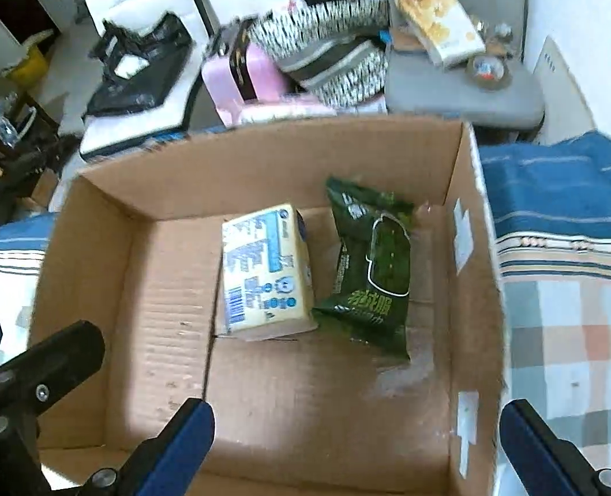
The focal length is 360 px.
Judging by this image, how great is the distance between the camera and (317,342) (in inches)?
10.54

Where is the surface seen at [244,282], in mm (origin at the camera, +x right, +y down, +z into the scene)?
(-44, 24, 256)

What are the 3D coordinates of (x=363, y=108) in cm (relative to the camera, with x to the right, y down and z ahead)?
(13.7, -36.1, 85.7)

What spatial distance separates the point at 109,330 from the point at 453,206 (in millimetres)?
332

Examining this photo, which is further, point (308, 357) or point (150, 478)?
point (308, 357)

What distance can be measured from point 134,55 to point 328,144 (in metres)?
1.088

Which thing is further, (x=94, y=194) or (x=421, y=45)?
(x=421, y=45)

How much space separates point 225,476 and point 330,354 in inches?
5.20

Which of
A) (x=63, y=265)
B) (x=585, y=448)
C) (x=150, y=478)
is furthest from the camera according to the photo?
(x=63, y=265)

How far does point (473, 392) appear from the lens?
0.172 meters

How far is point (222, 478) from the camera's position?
0.229 m

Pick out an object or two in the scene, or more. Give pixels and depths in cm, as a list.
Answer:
- open cardboard box [151,314]: 31.4 cm
- dark green wipes packet [373,267]: 22.0 cm
- bedspread [601,337]: 20.6 cm
- pale yellow tissue pack [266,273]: 25.1 cm

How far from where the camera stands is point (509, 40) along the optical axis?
0.777 m

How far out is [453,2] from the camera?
684 millimetres

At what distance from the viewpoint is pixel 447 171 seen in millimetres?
249

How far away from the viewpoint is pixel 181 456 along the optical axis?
3.11 inches

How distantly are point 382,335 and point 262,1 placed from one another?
3.666 ft

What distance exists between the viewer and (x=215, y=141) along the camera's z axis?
24.8 cm
